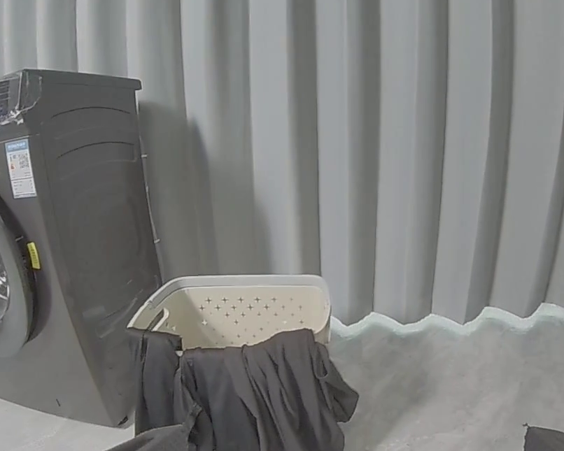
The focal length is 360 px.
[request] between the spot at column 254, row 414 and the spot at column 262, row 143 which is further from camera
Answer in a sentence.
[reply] It's the spot at column 262, row 143.
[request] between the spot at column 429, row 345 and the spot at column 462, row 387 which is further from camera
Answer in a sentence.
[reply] It's the spot at column 429, row 345.
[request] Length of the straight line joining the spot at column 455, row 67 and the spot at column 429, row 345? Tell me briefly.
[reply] Best guess: 88.3 centimetres.
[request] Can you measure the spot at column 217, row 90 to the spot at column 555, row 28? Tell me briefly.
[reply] Close to 104.1 centimetres.
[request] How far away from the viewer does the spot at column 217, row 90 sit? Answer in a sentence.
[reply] Its depth is about 107.9 centimetres.
